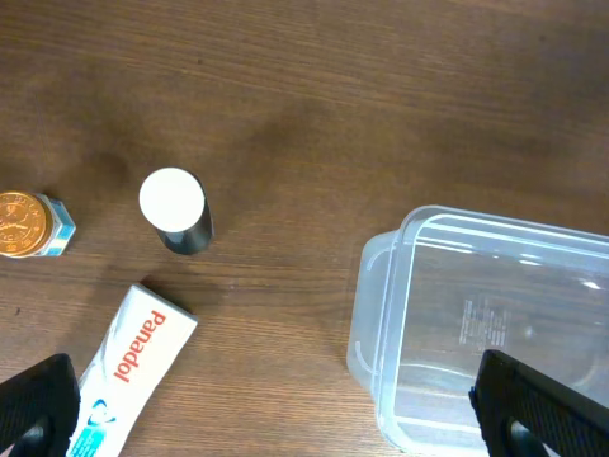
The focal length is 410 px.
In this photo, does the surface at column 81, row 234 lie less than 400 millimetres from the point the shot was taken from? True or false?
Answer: true
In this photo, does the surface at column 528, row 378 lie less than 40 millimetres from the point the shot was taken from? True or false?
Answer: false
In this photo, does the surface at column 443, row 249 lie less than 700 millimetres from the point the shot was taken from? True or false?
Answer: true
